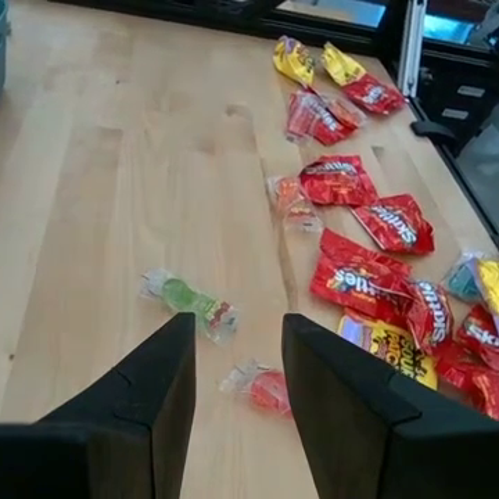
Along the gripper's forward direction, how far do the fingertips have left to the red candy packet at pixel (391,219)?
304 millimeters
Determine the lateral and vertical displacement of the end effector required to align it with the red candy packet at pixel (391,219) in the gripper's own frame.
right 160 millimeters, down 56 millimeters
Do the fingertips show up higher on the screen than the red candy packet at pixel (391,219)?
no
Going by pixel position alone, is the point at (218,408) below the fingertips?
yes
